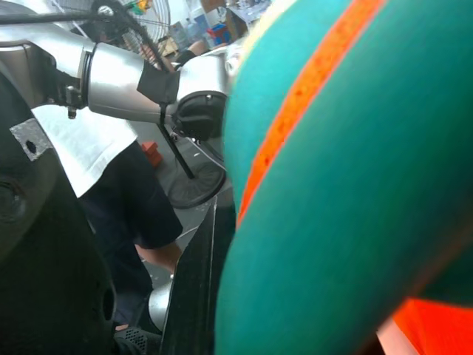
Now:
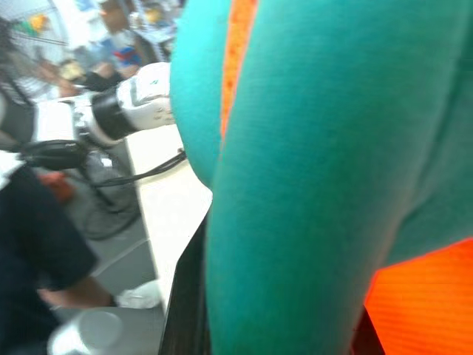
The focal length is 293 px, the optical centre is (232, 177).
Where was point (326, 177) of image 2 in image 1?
out of view
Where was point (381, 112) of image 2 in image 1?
out of view
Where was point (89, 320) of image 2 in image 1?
hidden
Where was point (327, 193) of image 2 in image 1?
out of view
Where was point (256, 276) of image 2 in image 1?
out of view
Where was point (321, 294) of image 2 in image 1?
out of view
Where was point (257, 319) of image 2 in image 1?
out of view
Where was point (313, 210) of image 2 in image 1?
out of view
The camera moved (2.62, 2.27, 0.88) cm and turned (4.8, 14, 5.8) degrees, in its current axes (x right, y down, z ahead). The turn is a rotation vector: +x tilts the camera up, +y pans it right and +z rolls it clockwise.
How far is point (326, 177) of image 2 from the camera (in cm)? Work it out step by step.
Match in image 1: out of view, so can't triangulate
Estimated depth ~ 5.0 cm
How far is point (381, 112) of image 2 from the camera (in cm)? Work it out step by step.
Match in image 1: out of view, so can't triangulate
Estimated depth ~ 4.8 cm
